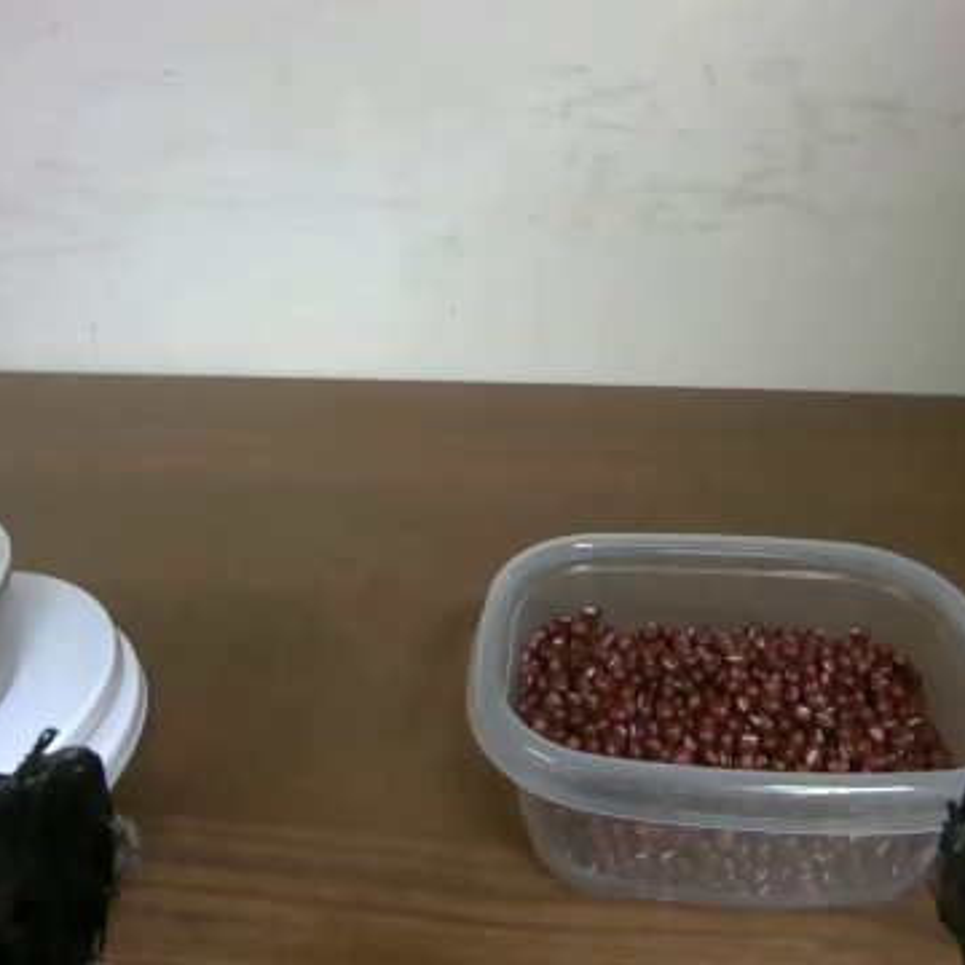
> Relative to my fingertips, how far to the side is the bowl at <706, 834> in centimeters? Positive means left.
-4.4
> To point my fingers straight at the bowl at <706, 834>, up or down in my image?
down
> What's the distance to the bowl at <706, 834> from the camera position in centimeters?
23.7
